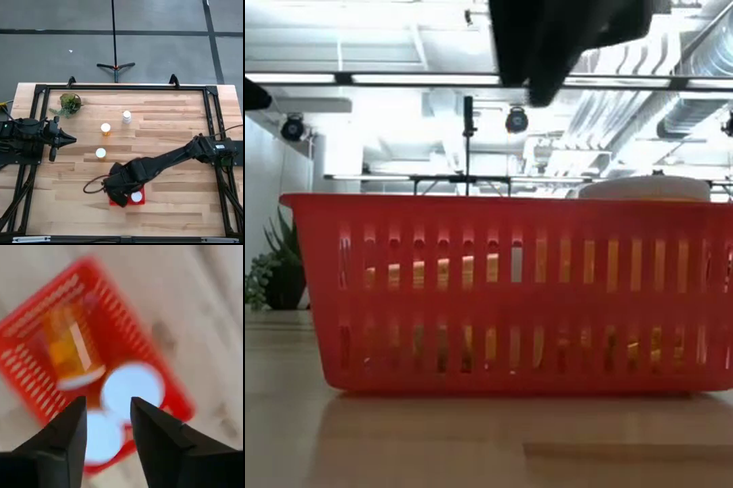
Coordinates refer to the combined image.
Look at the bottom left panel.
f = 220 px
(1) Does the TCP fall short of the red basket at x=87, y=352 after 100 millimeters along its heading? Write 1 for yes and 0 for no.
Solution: 0
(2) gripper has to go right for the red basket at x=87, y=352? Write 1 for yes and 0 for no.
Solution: 0
